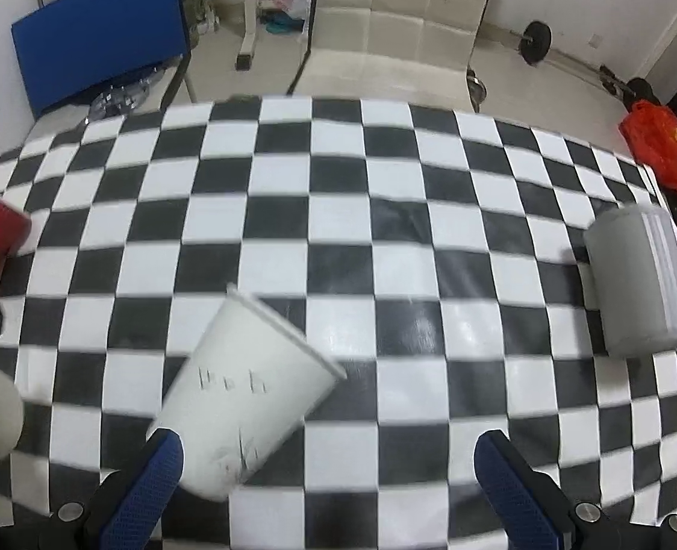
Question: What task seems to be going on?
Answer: The gripper seems to be about to pick up or move a cup lying on the table.

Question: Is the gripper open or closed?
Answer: It is open.

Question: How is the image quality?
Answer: The image is evenly lit but somewhat soft and blurry.

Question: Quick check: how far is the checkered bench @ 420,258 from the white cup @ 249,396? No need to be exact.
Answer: Roughly 154 mm.

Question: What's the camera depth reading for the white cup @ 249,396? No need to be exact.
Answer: Roughly 146 mm.

